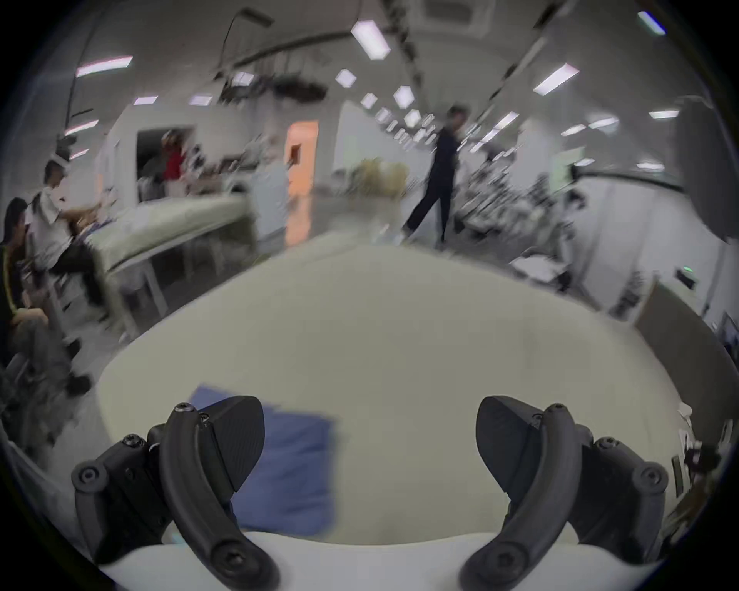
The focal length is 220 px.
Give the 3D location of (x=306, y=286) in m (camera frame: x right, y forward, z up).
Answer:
(-0.189, 0.638, 0.027)

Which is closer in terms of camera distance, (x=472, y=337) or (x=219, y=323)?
(x=219, y=323)

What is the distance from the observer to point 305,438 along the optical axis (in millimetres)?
255

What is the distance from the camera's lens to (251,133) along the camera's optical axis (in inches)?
206.40

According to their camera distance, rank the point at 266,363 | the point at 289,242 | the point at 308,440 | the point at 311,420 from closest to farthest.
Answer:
1. the point at 308,440
2. the point at 311,420
3. the point at 266,363
4. the point at 289,242

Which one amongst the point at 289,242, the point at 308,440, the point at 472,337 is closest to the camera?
the point at 308,440

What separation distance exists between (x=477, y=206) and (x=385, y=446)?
3940 millimetres

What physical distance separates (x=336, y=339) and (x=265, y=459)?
0.282 meters

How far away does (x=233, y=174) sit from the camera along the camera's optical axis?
1.841m

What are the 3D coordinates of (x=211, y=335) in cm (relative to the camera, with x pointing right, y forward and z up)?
(-34.4, 39.2, -8.6)

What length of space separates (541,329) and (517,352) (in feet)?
0.831

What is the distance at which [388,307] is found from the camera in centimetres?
60.2

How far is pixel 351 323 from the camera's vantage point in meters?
0.518

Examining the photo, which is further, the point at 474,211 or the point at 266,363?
the point at 474,211

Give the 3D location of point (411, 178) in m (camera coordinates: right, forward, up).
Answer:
(1.397, 6.614, 3.968)

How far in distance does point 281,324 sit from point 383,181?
297.28 inches

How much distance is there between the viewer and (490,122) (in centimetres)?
502.6

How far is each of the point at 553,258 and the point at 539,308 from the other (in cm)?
193.7

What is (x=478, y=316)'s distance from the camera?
0.636 meters

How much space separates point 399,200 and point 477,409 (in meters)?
7.563

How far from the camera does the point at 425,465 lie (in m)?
0.245

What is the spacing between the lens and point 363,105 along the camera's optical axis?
586.5cm

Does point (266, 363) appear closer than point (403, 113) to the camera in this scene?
Yes
